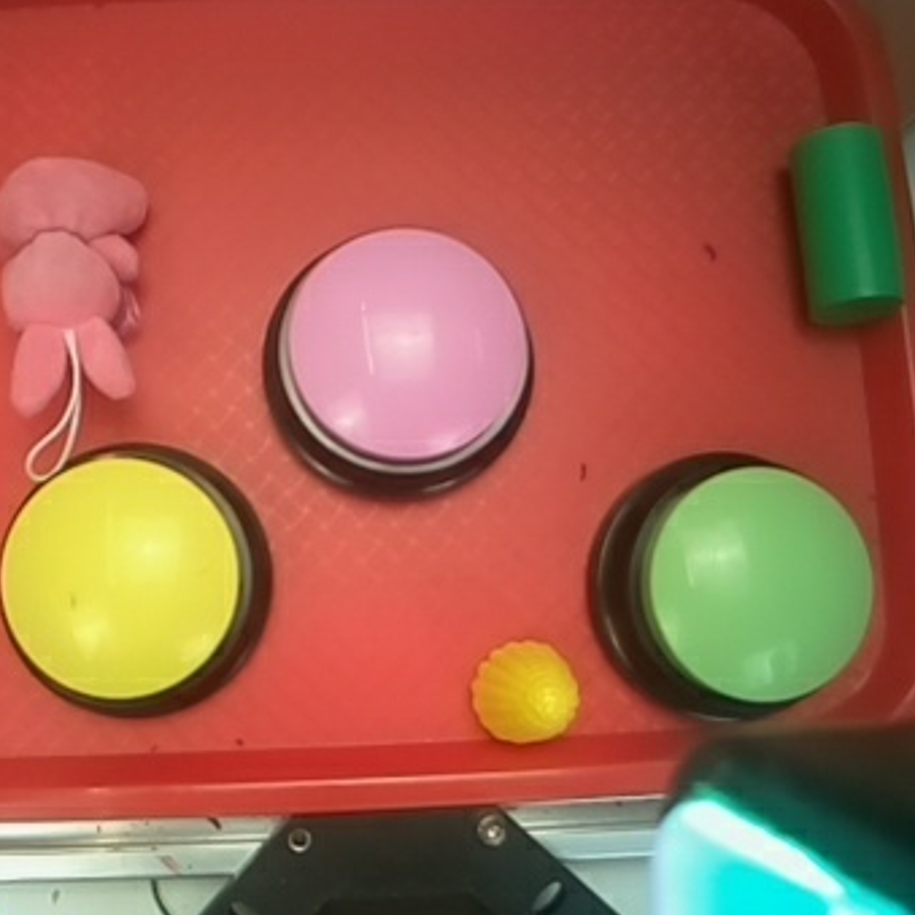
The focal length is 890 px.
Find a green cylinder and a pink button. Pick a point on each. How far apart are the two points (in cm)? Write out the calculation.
Green cylinder: pixel (846, 219), depth ≈ 27.7 cm
Pink button: pixel (403, 354), depth ≈ 26.4 cm
Difference across the image ≈ 15.2 cm
Depth difference = 27.7 - 26.4 = 1.3 cm
Straight-line distance = √(difference across the image² + depth difference²) = √(15.2² + 1.3²) = 15.3 cm
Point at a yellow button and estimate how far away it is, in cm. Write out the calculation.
Position in the image: (130, 576)
Edge pixels: (1, 577), (244, 577)
Apparent size = 244 - 1 = 243 px
Actual size ≈ 7.1 cm
Depth = focal length · actual size / apparent size = 890 · 7.1 / 243 = 26.0 cm
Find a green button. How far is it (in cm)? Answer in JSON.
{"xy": [749, 584], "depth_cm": 25.7}
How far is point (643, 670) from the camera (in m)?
0.274
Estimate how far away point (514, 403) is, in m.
0.269
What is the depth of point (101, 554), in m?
0.253
